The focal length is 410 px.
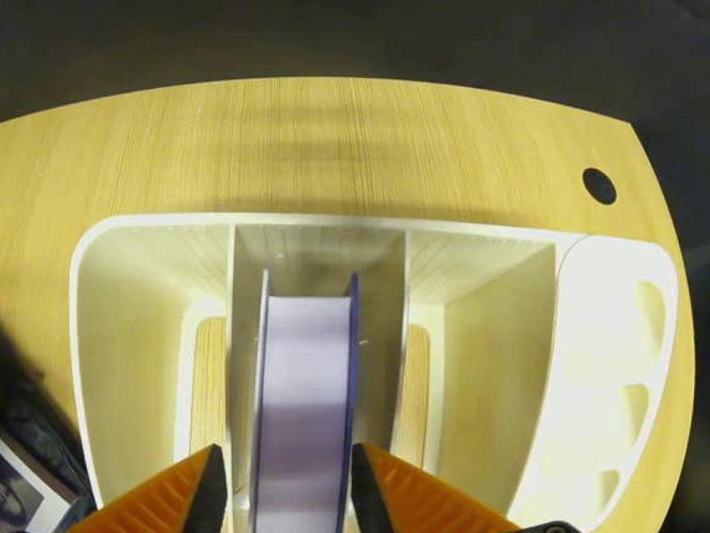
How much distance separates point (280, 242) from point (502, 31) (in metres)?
0.32

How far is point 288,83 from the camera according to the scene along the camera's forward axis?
0.41m

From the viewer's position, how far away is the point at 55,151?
0.37 meters

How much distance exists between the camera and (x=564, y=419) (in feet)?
0.61

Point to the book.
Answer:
(299, 448)

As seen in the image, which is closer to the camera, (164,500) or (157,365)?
(164,500)

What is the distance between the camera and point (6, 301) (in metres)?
0.31

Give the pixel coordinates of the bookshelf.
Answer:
(125, 336)

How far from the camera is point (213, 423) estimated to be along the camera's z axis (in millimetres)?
296

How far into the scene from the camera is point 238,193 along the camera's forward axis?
36.7 cm

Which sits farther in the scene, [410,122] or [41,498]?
[410,122]

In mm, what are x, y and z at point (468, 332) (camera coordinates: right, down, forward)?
(88, 55, 292)

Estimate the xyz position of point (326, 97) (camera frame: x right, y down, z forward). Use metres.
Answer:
(-0.023, -0.216, 0.412)

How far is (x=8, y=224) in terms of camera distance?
335mm

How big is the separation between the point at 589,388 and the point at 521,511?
0.283 ft

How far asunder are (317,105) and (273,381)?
0.38 m

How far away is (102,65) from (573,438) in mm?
548

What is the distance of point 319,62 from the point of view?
372mm
